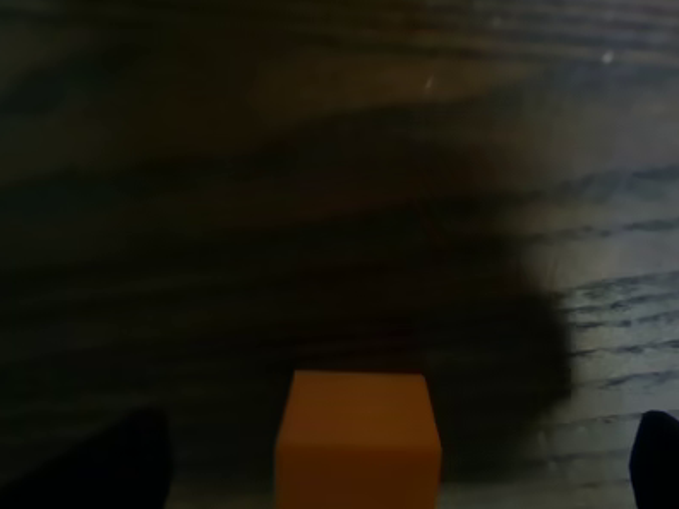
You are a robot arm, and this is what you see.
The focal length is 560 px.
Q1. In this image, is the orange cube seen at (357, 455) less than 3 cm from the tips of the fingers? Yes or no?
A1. Yes

